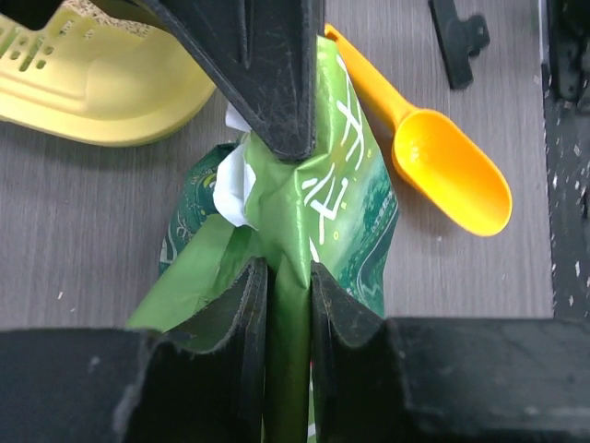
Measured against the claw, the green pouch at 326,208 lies right.
